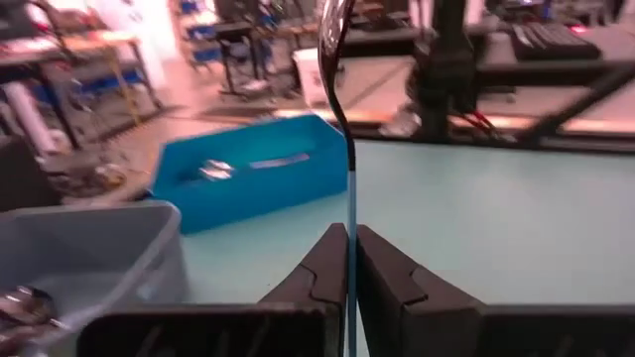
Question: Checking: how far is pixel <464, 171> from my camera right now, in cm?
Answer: About 45.1 cm

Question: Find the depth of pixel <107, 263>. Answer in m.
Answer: About 0.333 m

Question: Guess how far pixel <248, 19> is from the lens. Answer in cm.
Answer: About 405.0 cm

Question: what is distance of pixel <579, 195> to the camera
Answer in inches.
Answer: About 14.6 in

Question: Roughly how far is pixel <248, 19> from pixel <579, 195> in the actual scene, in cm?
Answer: About 439.2 cm

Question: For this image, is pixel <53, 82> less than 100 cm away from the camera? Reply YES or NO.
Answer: NO

